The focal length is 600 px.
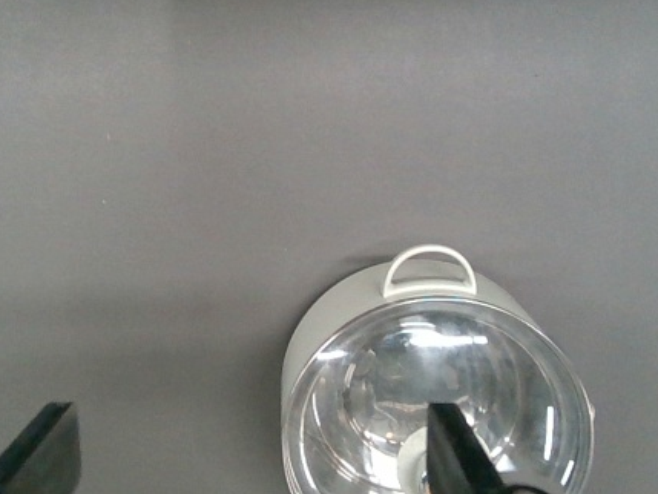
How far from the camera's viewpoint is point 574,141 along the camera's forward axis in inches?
22.28

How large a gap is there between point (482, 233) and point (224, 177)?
9.87 inches

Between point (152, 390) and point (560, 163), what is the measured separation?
45.3cm

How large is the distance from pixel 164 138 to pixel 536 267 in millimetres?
375

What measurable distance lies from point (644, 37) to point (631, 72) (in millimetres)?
33

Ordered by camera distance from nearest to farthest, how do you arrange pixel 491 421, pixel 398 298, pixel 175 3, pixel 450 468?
pixel 450 468, pixel 398 298, pixel 175 3, pixel 491 421

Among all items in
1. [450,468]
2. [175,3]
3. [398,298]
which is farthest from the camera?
[175,3]

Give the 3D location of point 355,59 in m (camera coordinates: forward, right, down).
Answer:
(0.541, 0.024, -0.173)

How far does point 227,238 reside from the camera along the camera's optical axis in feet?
1.858

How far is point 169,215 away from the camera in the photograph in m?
0.559

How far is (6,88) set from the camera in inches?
20.79

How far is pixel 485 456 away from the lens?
0.426 feet

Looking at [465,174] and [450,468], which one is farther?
[465,174]

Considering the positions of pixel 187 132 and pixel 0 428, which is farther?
pixel 0 428

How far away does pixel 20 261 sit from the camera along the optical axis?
0.560 meters

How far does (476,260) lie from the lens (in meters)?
0.583

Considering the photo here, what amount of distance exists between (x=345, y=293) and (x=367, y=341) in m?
0.065

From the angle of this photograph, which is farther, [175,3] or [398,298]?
[175,3]

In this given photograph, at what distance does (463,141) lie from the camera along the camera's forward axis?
22.08 inches

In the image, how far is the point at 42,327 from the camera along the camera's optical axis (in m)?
0.574

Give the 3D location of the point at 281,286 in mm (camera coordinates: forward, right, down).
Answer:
(578, -47, 37)

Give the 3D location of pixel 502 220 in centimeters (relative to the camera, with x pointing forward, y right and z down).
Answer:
(57.7, 16.3, -2.6)

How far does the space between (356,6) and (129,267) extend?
0.326m
